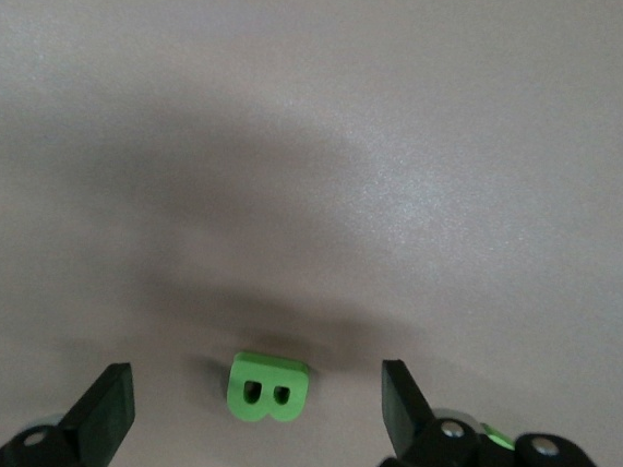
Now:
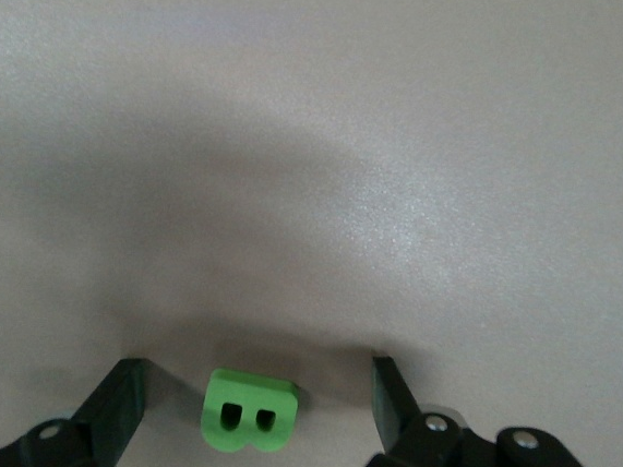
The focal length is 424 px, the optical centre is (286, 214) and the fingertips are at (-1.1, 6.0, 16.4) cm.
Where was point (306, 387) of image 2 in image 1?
[315, 366]
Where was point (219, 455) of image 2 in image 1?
[243, 424]
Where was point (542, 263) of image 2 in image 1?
[522, 257]
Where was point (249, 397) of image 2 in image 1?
[267, 376]
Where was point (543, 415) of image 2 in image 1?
[525, 389]
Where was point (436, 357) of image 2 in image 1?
[429, 339]
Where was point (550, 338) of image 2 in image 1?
[530, 322]
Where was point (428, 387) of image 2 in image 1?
[422, 367]
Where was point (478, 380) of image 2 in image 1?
[466, 359]
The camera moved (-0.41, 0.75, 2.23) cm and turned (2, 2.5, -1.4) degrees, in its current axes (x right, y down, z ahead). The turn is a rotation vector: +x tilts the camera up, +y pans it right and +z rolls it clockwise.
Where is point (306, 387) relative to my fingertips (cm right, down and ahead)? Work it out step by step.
In image 1: (315, 366)
Lens distortion: small
Without the rotation = (315, 366) rotated by (-2, -2.5, 1.4) degrees = (293, 383)
Parallax in x = 293 - 306 = -13 px
Pixels from centre = 293 - 286 = 7 px
Depth = (focal length × move right - pixels from centre × move ahead) / parallax = (424 × (-0.41) - 7 × 2.23) / (-13) = (-173.84 - 15.61) / (-13) = -189.45 / (-13) = 14.6 cm
Right of the camera = (x - centre x) × depth / focal length = (306 - 286) × 14.6 / 424 = 0.7 cm
Down from the camera = (y - centre y) × depth / focal length = (387 - 214) × 14.6 / 424 = 6.0 cm
Offset = (right, down, depth) - fingertips = (0.7, 6.0, 14.6) - (-1.1, 6.0, 16.4) = (1.8, 0.0, -1.8) cm
If I closed now, would that point be between the fingertips? yes
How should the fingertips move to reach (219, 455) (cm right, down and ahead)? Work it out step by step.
In image 1: (243, 424)
Lens distortion: small, but there's too little parallax to triangulate reliably
Estimated depth ≈ 14.7 cm
Right of the camera = (x - centre x) × depth / focal length = (219 - 286) × 14.7 / 424 = -2.3 cm
Down from the camera = (y - centre y) × depth / focal length = (455 - 214) × 14.7 / 424 = 8.4 cm
Offset = (right, down, depth) - fingertips = (-2.3, 8.4, 14.7) - (-1.1, 6.0, 16.4) = (-1.2, 2.4, -1.7) cm
If I closed now, would that point be between the fingertips? no
